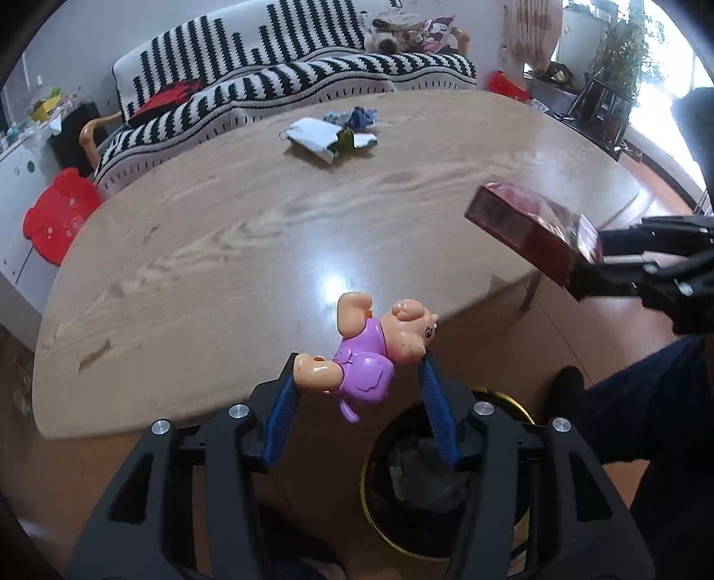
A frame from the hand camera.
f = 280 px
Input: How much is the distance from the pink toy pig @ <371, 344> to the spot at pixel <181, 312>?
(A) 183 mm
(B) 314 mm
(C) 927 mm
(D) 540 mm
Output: A
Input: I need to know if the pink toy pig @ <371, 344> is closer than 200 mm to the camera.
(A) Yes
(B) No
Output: A
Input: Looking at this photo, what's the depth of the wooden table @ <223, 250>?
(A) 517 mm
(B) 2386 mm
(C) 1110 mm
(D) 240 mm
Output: D
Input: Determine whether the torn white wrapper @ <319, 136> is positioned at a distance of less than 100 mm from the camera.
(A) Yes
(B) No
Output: B
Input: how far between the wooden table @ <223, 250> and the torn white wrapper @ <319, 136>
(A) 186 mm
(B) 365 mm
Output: A
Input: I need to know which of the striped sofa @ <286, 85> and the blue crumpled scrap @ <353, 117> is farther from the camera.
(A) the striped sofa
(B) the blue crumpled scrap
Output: A
